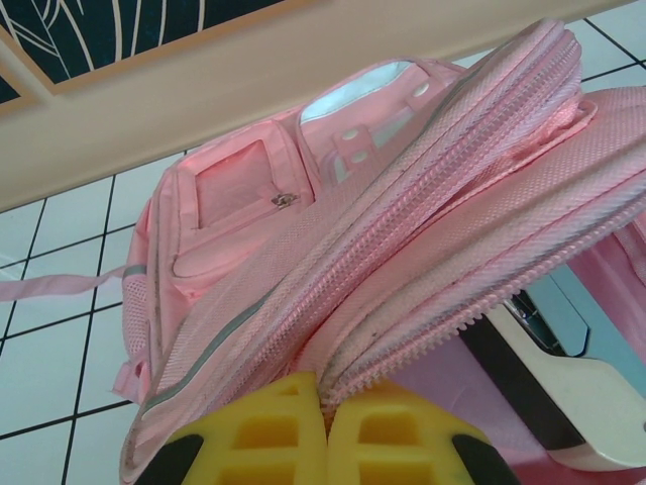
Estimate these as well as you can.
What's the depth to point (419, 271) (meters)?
It's 0.088 m away.
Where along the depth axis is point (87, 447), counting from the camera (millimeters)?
Roughly 319 mm.
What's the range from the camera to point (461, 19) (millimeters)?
466 mm from the camera.
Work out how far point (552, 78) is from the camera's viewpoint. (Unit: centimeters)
It's about 9.1 cm away.
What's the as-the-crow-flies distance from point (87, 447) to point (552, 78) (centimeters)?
It's about 38.8 cm.
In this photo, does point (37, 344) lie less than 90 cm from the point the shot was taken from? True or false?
true
